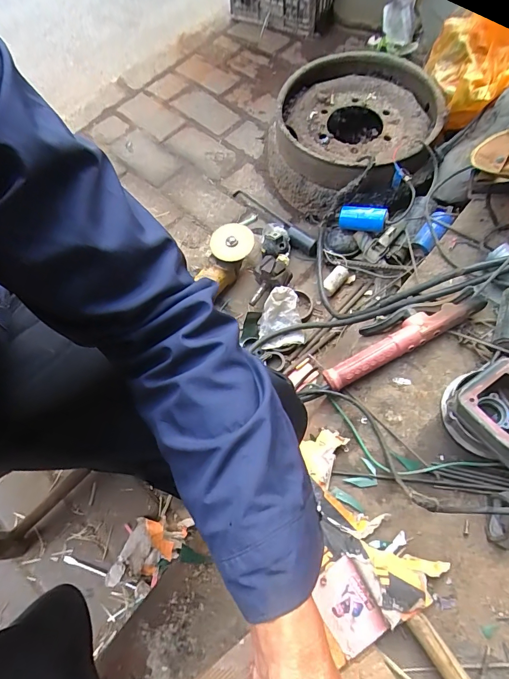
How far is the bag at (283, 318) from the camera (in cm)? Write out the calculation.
Edge pixels: (280, 286), (280, 348)
Actual size ≈ 13.3 cm
Size in the image = 348 − 286 = 62 px
Focal length ≈ 380 px
Depth = focal length × actual size / size in the image = 380 × 13.3 / 62 = 81.5 cm
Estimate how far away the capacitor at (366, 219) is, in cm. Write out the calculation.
Edge pixels: (338, 215), (386, 220)
Actual size ≈ 10.9 cm
Size in the image = √((386 − 338)² + (220 − 215)²) = 48 px
Depth = focal length × actual size / size in the image = 380 × 10.9 / 48 = 86.3 cm
